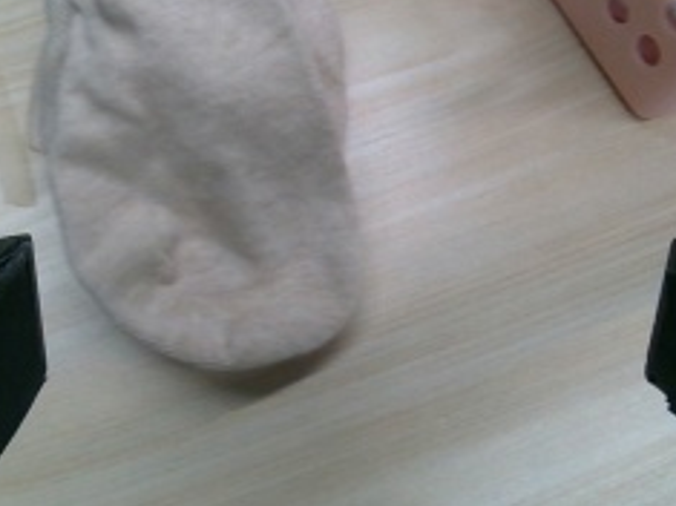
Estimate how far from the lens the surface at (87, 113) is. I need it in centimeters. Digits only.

16.6

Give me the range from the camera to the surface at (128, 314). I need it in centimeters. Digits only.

16.3

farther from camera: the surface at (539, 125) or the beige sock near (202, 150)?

surface at (539, 125)

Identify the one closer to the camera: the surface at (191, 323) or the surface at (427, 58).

surface at (191, 323)

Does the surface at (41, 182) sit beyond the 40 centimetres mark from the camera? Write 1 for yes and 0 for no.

0

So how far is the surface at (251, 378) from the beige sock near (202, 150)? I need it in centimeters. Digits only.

6.2

